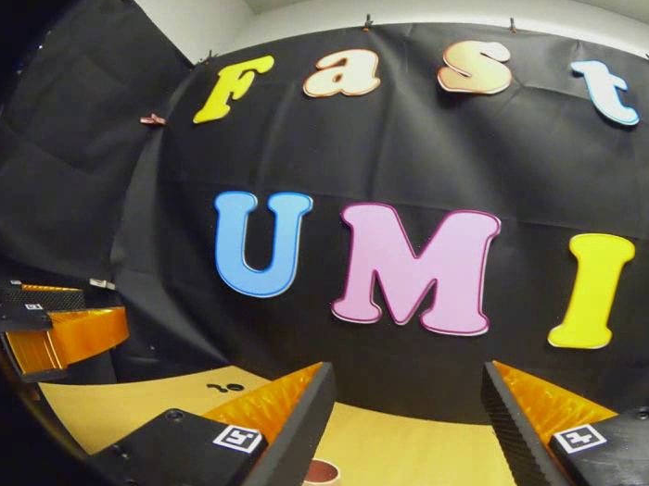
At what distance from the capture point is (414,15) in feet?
2.530

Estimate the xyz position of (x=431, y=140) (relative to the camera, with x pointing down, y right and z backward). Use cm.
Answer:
(-28.3, 24.6, -64.0)

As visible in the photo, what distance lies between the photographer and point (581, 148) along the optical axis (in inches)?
18.22

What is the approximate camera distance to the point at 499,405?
92 mm

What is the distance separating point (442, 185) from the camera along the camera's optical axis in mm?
620

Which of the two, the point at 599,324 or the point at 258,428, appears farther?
the point at 599,324

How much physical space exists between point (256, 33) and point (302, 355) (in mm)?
1524

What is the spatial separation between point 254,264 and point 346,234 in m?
0.287

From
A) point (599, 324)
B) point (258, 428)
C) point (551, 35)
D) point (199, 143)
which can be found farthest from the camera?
point (199, 143)

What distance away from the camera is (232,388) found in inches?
29.07

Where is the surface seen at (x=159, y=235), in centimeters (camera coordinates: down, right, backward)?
(-2.7, -65.7, -103.5)

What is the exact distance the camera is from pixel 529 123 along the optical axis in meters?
0.526

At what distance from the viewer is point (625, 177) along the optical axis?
40.4 centimetres

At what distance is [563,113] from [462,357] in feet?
2.408

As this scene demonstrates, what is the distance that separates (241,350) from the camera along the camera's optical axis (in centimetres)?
85.9

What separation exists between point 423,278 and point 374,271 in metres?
0.116

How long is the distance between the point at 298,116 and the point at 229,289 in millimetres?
611

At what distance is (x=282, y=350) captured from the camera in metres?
0.796

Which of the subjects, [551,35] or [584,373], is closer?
[584,373]

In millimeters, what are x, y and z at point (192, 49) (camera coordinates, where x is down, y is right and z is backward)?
(-1097, -787, -1122)

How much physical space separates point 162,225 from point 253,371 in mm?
676

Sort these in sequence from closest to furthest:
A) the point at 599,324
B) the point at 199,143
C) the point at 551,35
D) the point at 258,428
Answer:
the point at 258,428 → the point at 599,324 → the point at 551,35 → the point at 199,143

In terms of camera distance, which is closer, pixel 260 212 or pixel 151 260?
pixel 260 212
